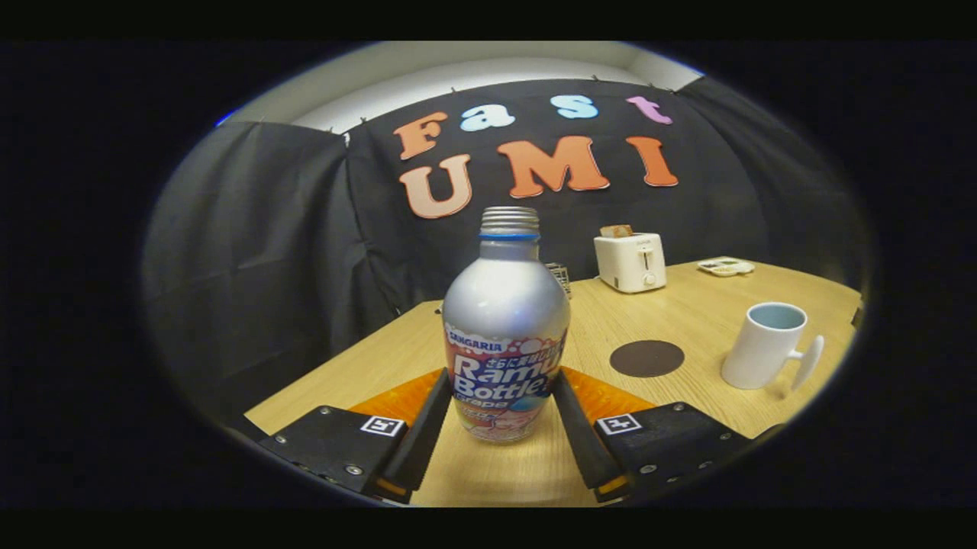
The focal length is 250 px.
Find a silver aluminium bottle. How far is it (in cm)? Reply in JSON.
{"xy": [505, 319], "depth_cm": 10.0}
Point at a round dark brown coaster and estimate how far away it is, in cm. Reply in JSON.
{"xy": [646, 357], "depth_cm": 27.7}
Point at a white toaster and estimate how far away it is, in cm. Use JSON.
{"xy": [630, 262], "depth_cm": 53.3}
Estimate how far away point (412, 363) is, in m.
0.442
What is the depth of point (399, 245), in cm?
112.7
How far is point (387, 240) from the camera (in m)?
1.108
